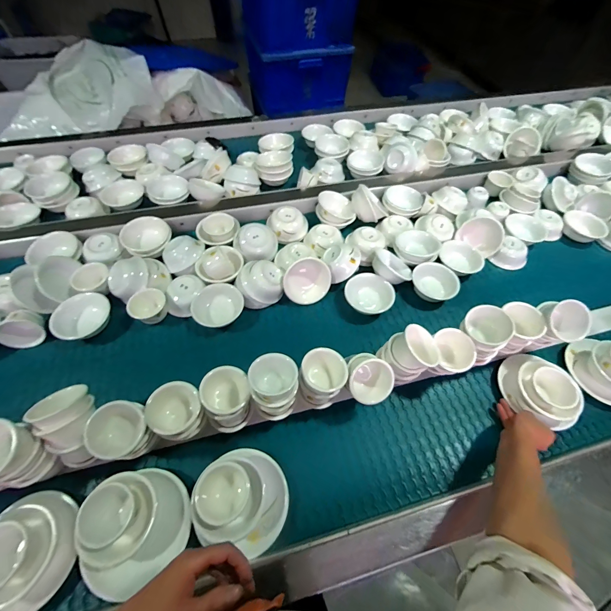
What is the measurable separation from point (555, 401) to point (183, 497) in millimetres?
696

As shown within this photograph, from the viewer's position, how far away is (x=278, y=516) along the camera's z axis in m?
0.461

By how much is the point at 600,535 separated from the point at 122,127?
2.393 metres

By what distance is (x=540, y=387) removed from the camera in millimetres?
569

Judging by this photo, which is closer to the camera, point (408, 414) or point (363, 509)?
point (363, 509)

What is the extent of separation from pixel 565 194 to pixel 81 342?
1343 mm

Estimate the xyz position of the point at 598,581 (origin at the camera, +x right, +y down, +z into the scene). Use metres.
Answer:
(1.063, 1.002, 1.051)

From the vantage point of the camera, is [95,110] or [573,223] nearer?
[573,223]

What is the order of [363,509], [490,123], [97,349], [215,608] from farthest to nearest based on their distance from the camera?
[490,123]
[97,349]
[363,509]
[215,608]

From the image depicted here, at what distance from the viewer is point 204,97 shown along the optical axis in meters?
1.275

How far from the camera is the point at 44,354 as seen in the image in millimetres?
613

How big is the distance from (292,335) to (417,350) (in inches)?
10.56

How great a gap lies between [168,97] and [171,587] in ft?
5.194

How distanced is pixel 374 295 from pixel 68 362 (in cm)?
68.3

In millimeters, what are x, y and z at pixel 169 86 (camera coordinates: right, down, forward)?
(-575, -929, 1227)

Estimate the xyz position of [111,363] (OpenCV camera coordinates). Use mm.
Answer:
(-408, 122, 611)

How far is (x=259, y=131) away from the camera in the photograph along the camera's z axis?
1042mm

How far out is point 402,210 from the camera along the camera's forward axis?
33.06 inches

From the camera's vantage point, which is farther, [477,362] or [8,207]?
[8,207]

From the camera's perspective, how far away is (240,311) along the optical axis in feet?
2.098

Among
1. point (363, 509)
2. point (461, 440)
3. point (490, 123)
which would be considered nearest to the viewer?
point (363, 509)

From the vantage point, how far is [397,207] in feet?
2.771

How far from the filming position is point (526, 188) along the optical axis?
0.869 meters
